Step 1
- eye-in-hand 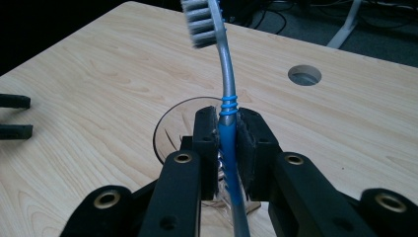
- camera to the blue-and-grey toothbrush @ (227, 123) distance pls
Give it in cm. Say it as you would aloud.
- ten centimetres
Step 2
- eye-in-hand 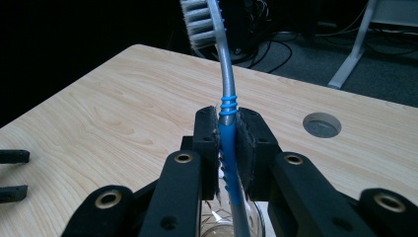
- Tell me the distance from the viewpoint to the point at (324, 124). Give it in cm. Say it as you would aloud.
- thirty-two centimetres
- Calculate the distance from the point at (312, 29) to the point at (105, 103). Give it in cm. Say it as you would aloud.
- one hundred forty centimetres
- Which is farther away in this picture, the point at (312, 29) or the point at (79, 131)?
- the point at (312, 29)
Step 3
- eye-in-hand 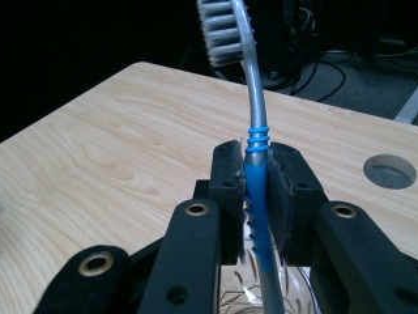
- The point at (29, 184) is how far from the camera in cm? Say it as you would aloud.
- forty-one centimetres
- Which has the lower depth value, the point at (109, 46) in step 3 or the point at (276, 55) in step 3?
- the point at (109, 46) in step 3
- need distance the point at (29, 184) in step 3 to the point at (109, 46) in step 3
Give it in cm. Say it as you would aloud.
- seventy-three centimetres
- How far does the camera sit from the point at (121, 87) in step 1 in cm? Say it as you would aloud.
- thirty-eight centimetres
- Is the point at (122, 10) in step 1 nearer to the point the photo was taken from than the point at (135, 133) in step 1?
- no
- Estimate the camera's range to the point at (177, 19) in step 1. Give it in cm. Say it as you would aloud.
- fifty-one centimetres
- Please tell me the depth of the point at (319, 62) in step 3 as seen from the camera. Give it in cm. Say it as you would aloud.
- one hundred seventy-four centimetres
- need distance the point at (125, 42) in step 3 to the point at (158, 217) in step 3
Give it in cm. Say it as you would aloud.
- ninety-one centimetres
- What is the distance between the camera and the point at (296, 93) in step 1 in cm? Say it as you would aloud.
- thirty-two centimetres
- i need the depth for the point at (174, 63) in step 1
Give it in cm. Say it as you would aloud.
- forty centimetres
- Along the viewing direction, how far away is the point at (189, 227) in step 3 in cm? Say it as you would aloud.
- seven centimetres
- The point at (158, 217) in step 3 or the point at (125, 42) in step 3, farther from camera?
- the point at (125, 42) in step 3
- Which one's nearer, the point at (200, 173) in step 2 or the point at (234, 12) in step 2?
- the point at (200, 173) in step 2
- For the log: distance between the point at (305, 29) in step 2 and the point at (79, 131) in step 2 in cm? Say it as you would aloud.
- one hundred fifty-five centimetres
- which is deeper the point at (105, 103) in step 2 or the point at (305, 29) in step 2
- the point at (305, 29) in step 2
